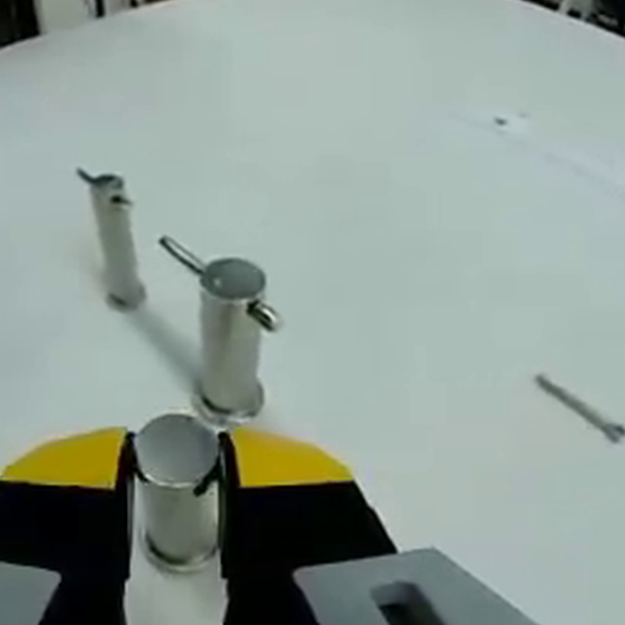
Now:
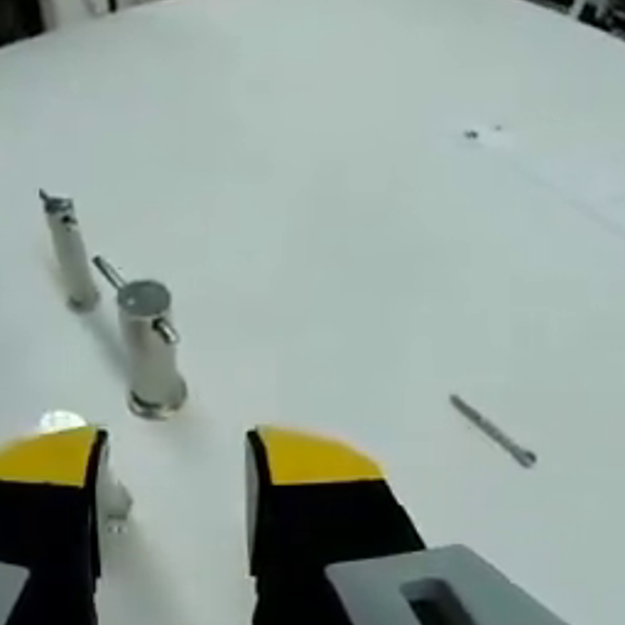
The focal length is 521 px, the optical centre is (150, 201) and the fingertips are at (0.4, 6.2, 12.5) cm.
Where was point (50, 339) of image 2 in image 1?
[88, 337]
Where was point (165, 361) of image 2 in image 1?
[247, 359]
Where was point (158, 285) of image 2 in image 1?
[244, 264]
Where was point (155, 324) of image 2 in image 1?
[251, 308]
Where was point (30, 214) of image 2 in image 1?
[66, 201]
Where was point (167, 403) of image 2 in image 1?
[242, 409]
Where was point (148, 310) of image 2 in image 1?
[237, 292]
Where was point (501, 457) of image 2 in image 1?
[589, 434]
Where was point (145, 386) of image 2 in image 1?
[218, 388]
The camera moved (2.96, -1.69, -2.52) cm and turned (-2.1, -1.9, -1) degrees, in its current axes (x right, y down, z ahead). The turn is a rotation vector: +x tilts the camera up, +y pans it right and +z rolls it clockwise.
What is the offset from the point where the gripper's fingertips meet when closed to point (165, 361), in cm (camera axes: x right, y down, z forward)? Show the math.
In image 1: (247, 359)
Lens distortion: small
Without the rotation = (247, 359) rotated by (2.1, 1.9, 1) degrees = (261, 341)
Disparity in x = 261 - 165 = 96 px
Pixels from centre = 261 - 150 = 111 px
Depth = (focal length * move right - pixels from centre * move ahead) / disparity = (521 * 2.96 - 111 * (-2.52)) / 96 = (1542.16 - (-279.72)) / 96 = 1821.88 / 96 = 19.0 cm
Right of the camera: about 0.5 cm
Down from the camera: about 6.1 cm
Offset = (right, down, depth) - fingertips = (0.5, 6.1, 19.0) - (0.4, 6.2, 12.5) = (0.1, -0.1, 6.5) cm
Is that point where the fingertips would close? no
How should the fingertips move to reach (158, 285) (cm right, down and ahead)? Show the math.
In image 1: (244, 264)
Lens distortion: small
Without the rotation = (244, 264) rotated by (2.1, 1.9, 1) degrees = (261, 247)
Disparity in x = 261 - 158 = 103 px
Pixels from centre = 261 - 150 = 111 px
Depth = (focal length * move right - pixels from centre * move ahead) / disparity = (521 * 2.96 - 111 * (-2.52)) / 103 = (1542.16 - (-279.72)) / 103 = 1821.88 / 103 = 17.7 cm
Right of the camera = (x - centre x) * depth / focal length = (158 - 150) * 17.7 / 521 = 0.3 cm
Down from the camera = (y - centre y) * depth / focal length = (285 - 201) * 17.7 / 521 = 2.9 cm
Offset = (right, down, depth) - fingertips = (0.3, 2.9, 17.7) - (0.4, 6.2, 12.5) = (-0.1, -3.3, 5.2) cm
Is that point where the fingertips would close? no
